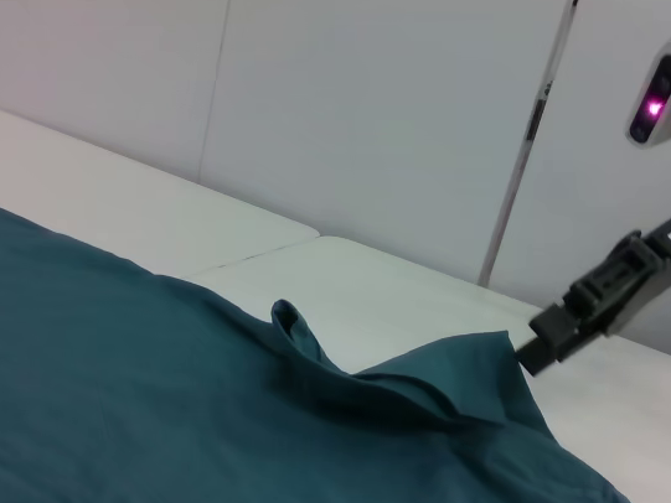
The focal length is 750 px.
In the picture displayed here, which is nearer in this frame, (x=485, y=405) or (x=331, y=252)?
(x=485, y=405)

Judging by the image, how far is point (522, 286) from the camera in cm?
79.0

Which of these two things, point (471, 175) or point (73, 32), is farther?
point (73, 32)

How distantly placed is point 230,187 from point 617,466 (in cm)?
57.2

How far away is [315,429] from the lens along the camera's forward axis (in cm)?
43.5

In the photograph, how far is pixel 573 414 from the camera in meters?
0.55

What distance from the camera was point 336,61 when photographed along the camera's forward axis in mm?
829

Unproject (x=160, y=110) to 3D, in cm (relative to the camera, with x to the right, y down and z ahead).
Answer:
(-21.7, -17.5, 94.0)

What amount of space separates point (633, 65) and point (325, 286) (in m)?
0.35

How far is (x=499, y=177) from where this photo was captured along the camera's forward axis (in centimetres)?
77.8

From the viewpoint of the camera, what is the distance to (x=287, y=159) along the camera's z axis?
2.882ft

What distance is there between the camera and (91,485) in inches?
13.49

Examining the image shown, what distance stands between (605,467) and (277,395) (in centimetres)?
21.3

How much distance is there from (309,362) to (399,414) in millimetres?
65

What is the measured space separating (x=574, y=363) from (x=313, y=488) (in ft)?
1.13

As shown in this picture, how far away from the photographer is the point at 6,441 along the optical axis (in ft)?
1.18

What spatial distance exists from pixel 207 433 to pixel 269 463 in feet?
0.13

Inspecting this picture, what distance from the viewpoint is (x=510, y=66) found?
0.75 metres

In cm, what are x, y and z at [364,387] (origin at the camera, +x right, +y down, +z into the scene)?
(1.7, 8.0, 44.5)

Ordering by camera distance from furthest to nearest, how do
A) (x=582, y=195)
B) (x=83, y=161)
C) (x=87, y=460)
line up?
(x=83, y=161) → (x=582, y=195) → (x=87, y=460)

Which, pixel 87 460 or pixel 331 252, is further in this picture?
pixel 331 252

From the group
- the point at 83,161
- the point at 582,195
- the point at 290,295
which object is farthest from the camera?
the point at 83,161

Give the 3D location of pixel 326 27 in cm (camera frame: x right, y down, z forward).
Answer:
(-1.0, -24.3, 82.7)
